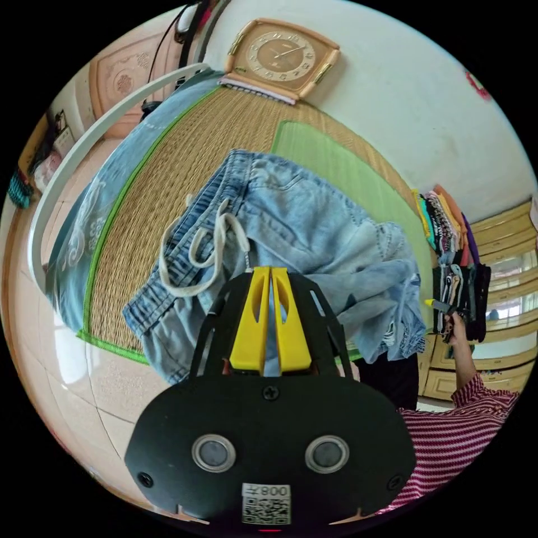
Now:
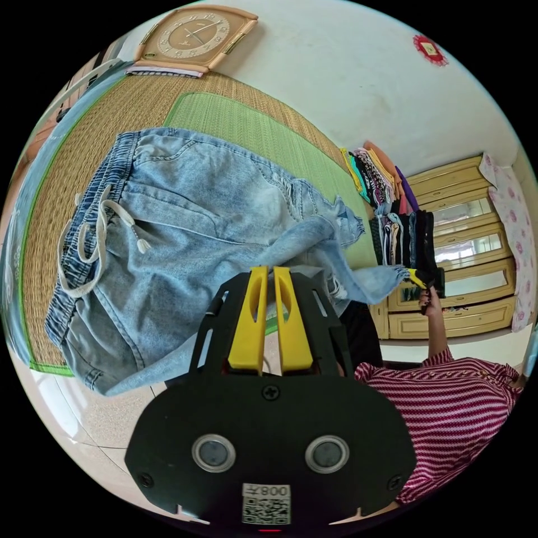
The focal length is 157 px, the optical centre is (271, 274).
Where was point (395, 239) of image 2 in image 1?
[454, 291]
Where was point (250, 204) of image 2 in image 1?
[341, 246]
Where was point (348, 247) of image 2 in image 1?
[414, 294]
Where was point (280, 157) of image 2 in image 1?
[365, 200]
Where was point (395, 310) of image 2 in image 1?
[437, 366]
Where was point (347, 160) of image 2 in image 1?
[418, 203]
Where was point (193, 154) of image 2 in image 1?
[301, 190]
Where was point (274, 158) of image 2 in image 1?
[361, 201]
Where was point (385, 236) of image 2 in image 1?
[445, 288]
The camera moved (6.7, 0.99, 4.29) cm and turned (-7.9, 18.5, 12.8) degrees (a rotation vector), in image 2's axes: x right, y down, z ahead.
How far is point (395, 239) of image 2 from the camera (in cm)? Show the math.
Match in image 1: (454, 291)
Lens distortion: too large to triangulate
Estimated depth ~ 70.8 cm
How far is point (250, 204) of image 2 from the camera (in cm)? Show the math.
Match in image 1: (341, 246)
Lens distortion: too large to triangulate
Estimated depth ~ 28.2 cm
